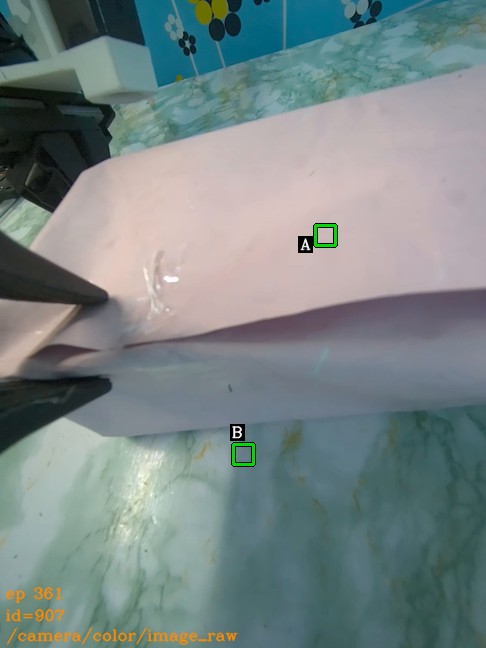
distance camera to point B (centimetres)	12
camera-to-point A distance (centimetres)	7
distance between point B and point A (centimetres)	10
